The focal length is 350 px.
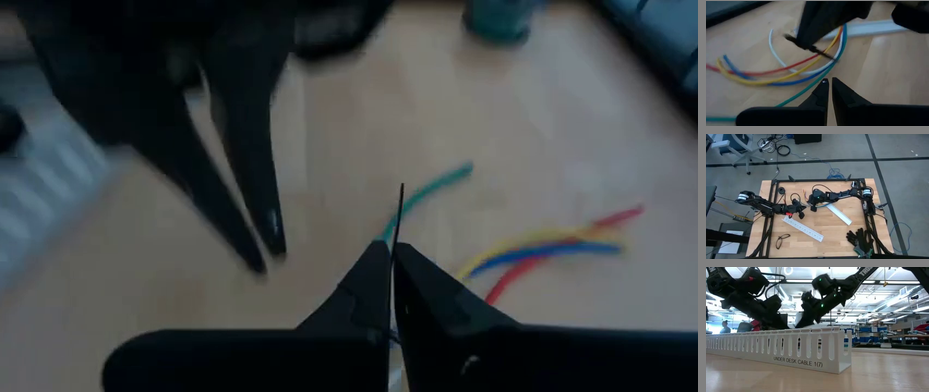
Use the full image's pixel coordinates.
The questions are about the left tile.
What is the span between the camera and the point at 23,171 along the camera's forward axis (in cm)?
18.2

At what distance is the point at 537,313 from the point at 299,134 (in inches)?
7.36

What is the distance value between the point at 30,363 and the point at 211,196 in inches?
5.22

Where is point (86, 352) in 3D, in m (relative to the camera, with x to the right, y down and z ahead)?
(-0.128, 0.076, 0.170)

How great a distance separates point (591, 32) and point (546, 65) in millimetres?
82

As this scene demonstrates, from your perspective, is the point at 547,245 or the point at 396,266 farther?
the point at 547,245

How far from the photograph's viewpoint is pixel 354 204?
8.80 inches

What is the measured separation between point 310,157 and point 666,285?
225mm

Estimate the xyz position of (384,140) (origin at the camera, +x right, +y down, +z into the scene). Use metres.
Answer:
(0.024, -0.039, 0.255)

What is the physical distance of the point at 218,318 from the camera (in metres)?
0.18

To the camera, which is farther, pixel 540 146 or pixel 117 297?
pixel 540 146

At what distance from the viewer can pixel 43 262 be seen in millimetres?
194

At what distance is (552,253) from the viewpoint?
20.8 centimetres

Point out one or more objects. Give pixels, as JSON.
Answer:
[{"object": "thin black zip tie", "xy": [399, 213]}]

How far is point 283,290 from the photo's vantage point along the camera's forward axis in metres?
0.19

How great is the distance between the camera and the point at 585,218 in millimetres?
222

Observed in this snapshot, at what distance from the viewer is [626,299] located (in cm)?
19.4

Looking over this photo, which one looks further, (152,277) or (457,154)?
(457,154)
